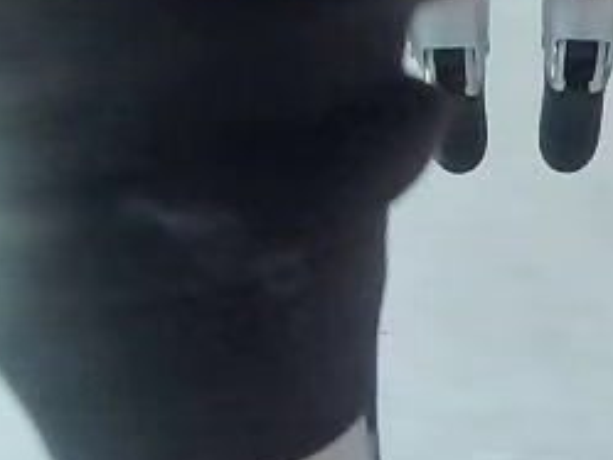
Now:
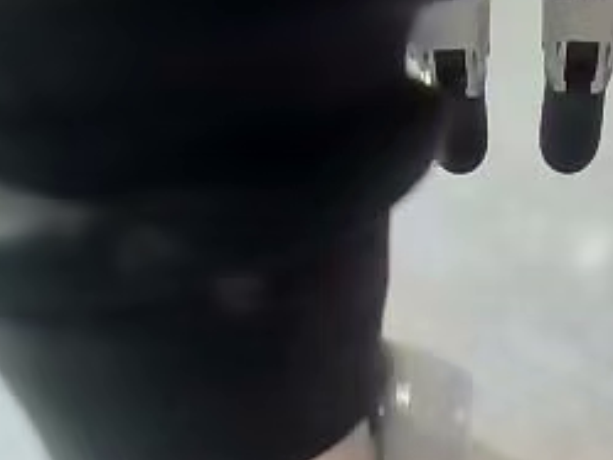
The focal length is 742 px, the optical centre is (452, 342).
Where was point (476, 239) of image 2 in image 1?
out of view
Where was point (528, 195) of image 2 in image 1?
[559, 427]
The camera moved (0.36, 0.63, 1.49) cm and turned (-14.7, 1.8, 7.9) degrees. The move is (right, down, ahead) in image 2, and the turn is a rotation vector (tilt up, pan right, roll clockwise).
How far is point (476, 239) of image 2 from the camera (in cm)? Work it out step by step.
Same point in image 1: out of view, so can't triangulate
Depth ≈ 23.2 cm
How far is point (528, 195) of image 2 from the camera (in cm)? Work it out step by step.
Same point in image 1: (559, 427)
Lens distortion: small
With the camera's turn undone = (559, 427) rotated by (14.7, -1.8, -7.9) degrees = (533, 222)
Shift in y = 222 − 195 = 27 px
Pixels from centre = 222 − 342 = -120 px
Depth = (focal length × move down − pixels from centre × move ahead) / shift = (742 × 0.63 − (-120) × 1.49) / 27 = (467.46 − (-178.8)) / 27 = 646.26 / 27 = 23.9 cm
